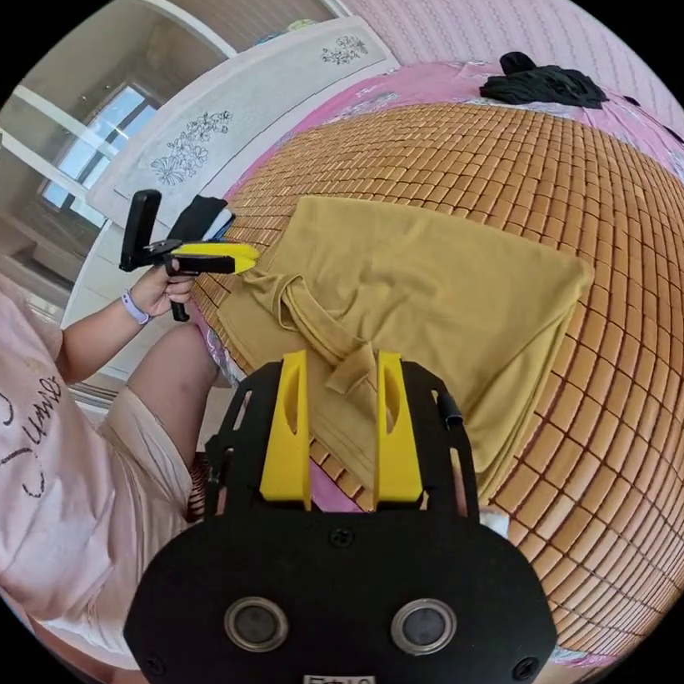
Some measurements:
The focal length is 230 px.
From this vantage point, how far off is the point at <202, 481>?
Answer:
~362 millimetres
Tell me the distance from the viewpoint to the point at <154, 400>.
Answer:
~370 millimetres
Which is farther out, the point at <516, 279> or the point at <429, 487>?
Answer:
the point at <516, 279>
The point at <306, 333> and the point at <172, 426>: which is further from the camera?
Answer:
the point at <172, 426>
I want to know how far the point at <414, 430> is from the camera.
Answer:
~74 millimetres
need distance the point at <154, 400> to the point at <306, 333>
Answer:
~365 millimetres
